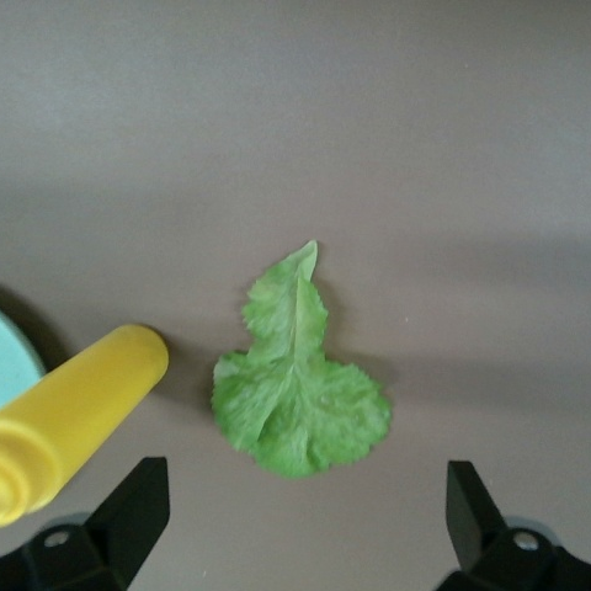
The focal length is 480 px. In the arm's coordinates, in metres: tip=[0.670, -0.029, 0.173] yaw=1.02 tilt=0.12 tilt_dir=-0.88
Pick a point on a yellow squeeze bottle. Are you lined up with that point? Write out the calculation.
Yellow squeeze bottle: pixel (10, 464)
Spot straight below the gripper: (334, 328)
Error right in the image ≈ -0.128 m
Error up in the image ≈ -0.015 m
Image right, in the arm's axes = (cos(yaw), sin(yaw)) = (cos(1.02), sin(1.02)) = (0.523, 0.852)
Image up, in the arm's axes = (-sin(yaw), cos(yaw)) = (-0.852, 0.523)
Move = error right × image right + error up × image up = -0.128 × (0.523, 0.852) + (-0.015) × (-0.852, 0.523) = (-0.054, -0.117) m
Target = tip + move = (0.670, -0.029) + (-0.054, -0.117) = (0.616, -0.146) m
Length of the move = √((-0.054)² + (-0.117)²) = 0.129 m
Lined up (within 0.02 m)? 0.129 ≥ 0.02, so no
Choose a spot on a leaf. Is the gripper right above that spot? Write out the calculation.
Leaf: pixel (303, 411)
Spot straight below the gripper: (334, 328)
Error right in the image ≈ -0.022 m
Error up in the image ≈ -0.058 m
Image right, in the arm's axes = (cos(yaw), sin(yaw)) = (cos(1.02), sin(1.02)) = (0.523, 0.852)
Image up, in the arm's axes = (-sin(yaw), cos(yaw)) = (-0.852, 0.523)
Move = error right × image right + error up × image up = -0.022 × (0.523, 0.852) + (-0.058) × (-0.852, 0.523) = (0.038, -0.049) m
Target = tip + move = (0.670, -0.029) + (0.038, -0.049) = (0.708, -0.078) m
Length of the move = √(0.038² + (-0.049)²) = 0.062 m
Lined up (within 0.02 m)? 0.062 ≥ 0.02, so no
